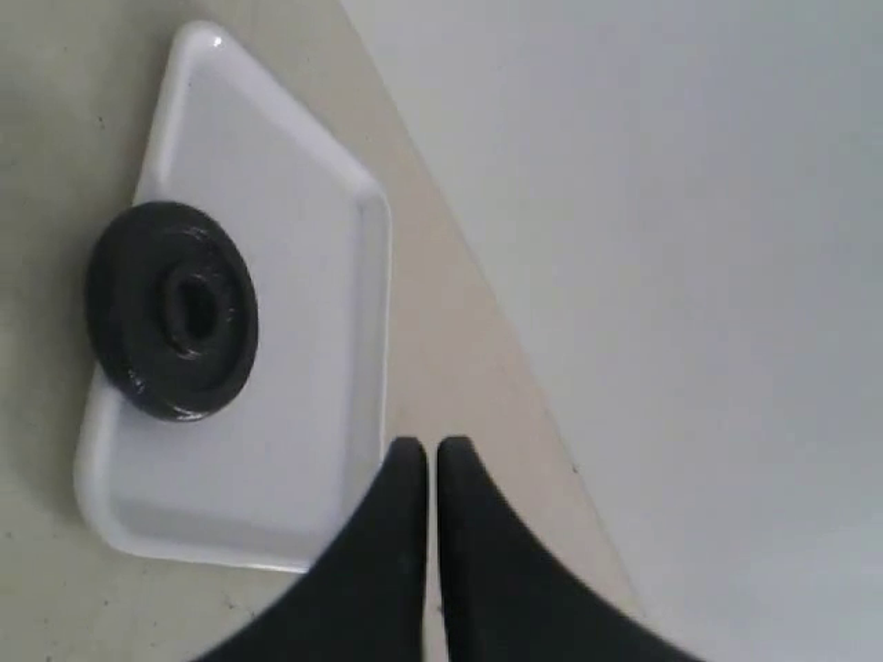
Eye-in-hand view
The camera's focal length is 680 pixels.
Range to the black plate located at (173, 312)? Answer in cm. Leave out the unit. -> 27
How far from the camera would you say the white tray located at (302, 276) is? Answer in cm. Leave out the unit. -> 40
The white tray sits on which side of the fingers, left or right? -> left
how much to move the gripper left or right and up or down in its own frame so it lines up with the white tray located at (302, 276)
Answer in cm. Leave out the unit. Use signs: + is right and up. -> -8, -5
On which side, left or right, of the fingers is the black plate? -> left
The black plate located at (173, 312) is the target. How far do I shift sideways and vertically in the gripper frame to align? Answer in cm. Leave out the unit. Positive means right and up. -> -10, -3
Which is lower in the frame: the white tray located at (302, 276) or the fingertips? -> the fingertips
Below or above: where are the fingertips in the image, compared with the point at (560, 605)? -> above
